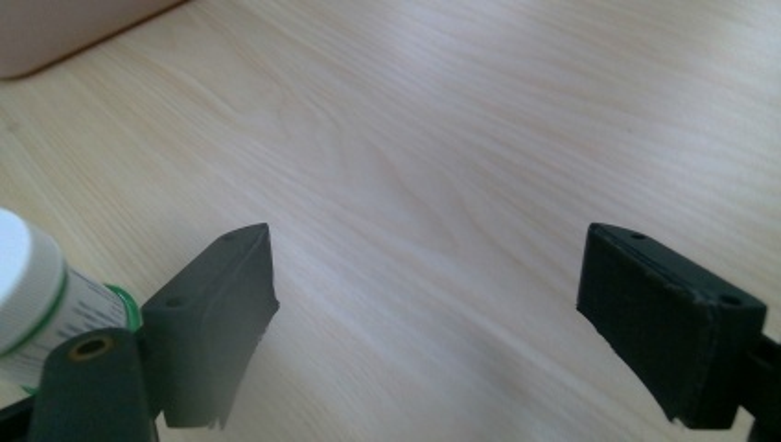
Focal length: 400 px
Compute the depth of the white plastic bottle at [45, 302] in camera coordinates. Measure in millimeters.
99 mm
